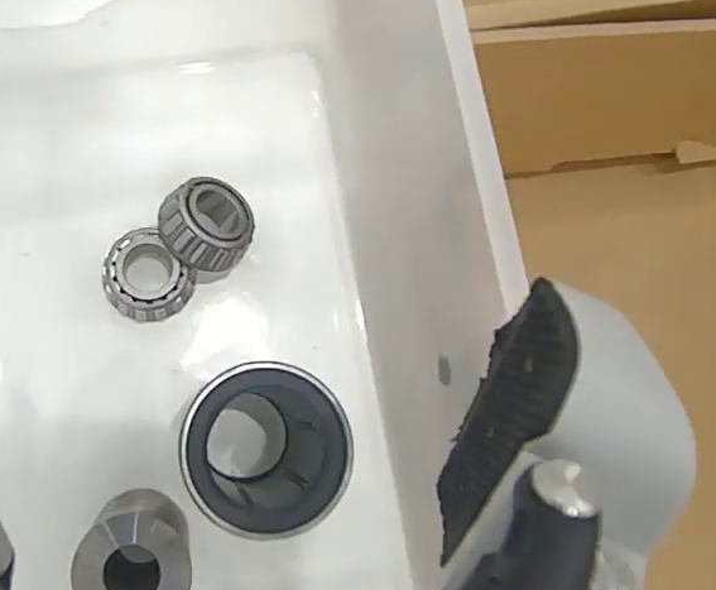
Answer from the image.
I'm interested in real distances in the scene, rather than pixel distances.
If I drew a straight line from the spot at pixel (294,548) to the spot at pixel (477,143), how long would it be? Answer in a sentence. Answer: I'd say 16.3cm.
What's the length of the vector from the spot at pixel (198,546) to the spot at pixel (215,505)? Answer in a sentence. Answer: I'd say 7.2cm.
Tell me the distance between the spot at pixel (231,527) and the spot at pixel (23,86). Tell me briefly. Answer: About 20.0cm apart.
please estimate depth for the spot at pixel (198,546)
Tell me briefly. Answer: Looks like 22.6cm.
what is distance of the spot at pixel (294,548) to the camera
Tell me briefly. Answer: Somewhere near 23.5cm.
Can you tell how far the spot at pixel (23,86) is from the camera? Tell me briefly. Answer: Looks like 23.4cm.
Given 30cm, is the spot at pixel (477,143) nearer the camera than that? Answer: Yep
